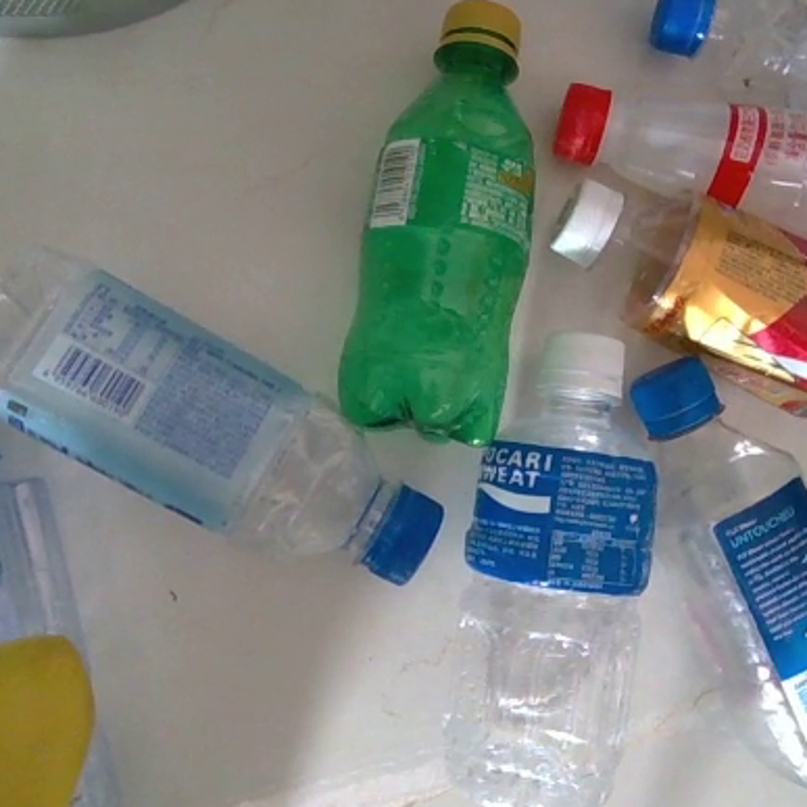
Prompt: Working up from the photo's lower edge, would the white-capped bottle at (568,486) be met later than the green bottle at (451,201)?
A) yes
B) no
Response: B)

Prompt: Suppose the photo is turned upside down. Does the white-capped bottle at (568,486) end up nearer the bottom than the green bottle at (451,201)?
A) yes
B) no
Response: B)

